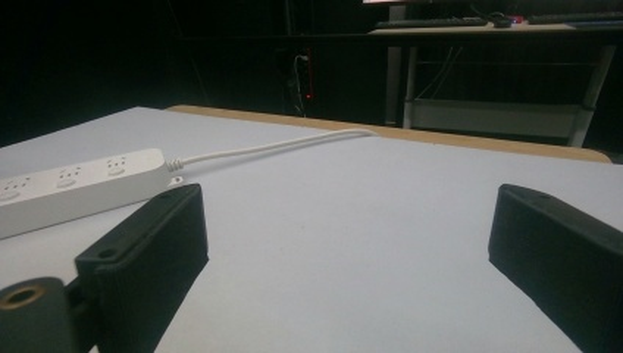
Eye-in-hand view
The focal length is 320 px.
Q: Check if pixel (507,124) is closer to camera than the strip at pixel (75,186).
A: no
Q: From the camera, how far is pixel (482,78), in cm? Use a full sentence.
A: The camera is separated from pixel (482,78) by 180.4 cm.
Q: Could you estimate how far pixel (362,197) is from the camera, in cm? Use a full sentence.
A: Looking through the camera, pixel (362,197) is about 31.0 cm away.
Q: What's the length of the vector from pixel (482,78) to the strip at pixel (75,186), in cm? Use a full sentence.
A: The distance from pixel (482,78) to the strip at pixel (75,186) is 200.4 cm.
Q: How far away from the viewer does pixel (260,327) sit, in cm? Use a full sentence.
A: The range from the camera to pixel (260,327) is 18.6 cm.
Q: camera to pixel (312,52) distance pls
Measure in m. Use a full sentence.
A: The distance between the lens and pixel (312,52) is 2.122 m.
